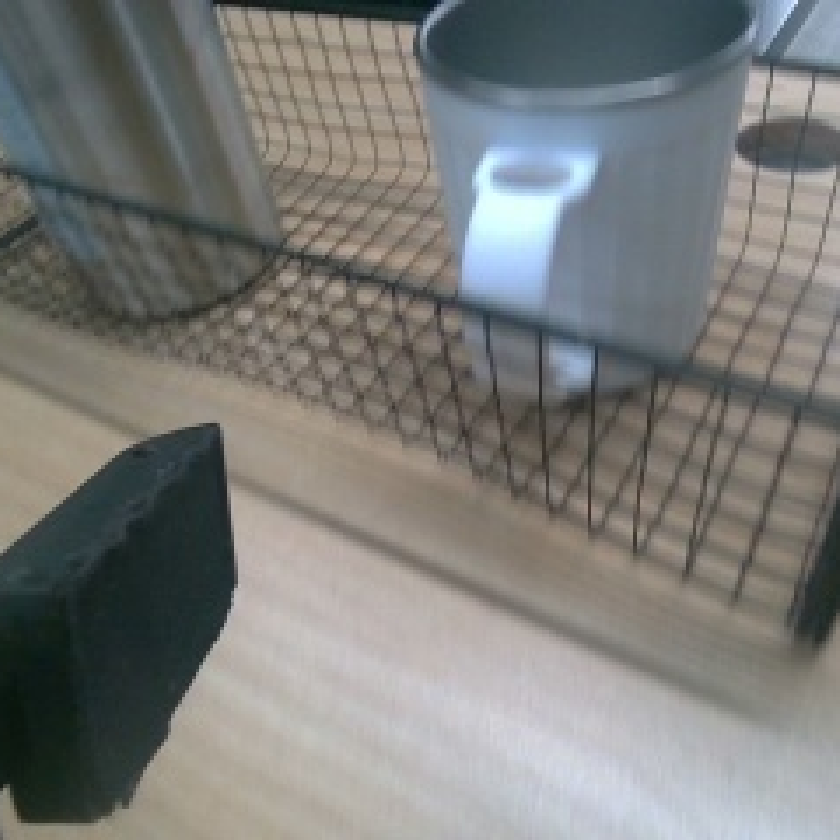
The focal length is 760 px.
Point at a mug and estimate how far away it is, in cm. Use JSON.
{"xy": [582, 92], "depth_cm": 16.6}
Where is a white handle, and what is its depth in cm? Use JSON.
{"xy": [530, 183], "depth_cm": 16.8}
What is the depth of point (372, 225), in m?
0.329
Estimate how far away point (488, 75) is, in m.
0.232
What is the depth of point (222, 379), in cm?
27.3
